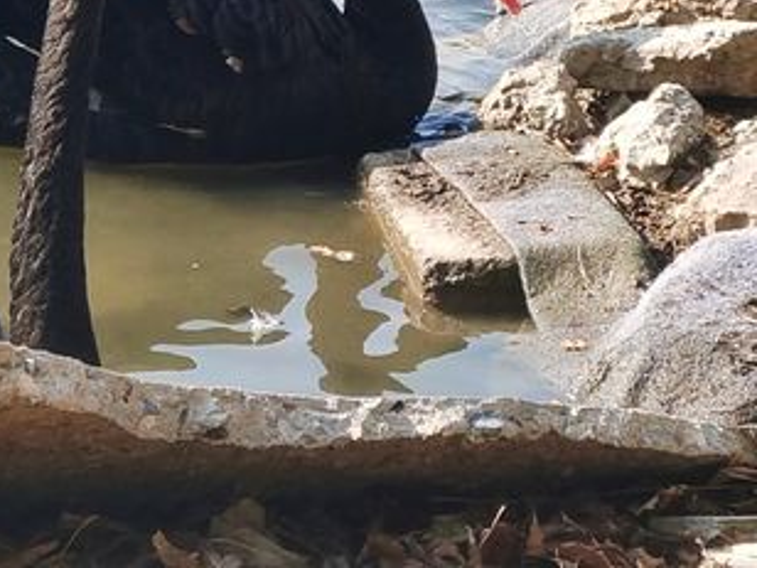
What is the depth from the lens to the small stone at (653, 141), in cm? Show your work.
Edge pixels: (595, 173), (698, 101)
Actual size parallel to the image plane ≈ 22.7 cm
Size in the image = sqrt((698 - 595)^2 + (173 - 101)^2) = 126 px
Focal length ≈ 6020 px
Distance = focal length * actual size / size in the image = 6020 * 22.7 / 126 = 1084.6 cm
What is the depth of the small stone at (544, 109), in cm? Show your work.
Edge pixels: (479, 103), (595, 103)
Actual size parallel to the image plane ≈ 22.6 cm
Size in the image = 595 - 479 = 116 px
Distance = focal length * actual size / size in the image = 6020 * 22.6 / 116 = 1172.9 cm
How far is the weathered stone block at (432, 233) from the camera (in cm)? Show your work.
Edge pixels: (369, 158), (506, 316)
Actual size parallel to the image plane ≈ 36.5 cm
Size in the image = sqrt((506 - 369)^2 + (316 - 158)^2) = 209 px
Distance = focal length * actual size / size in the image = 6020 * 36.5 / 209 = 1051.3 cm
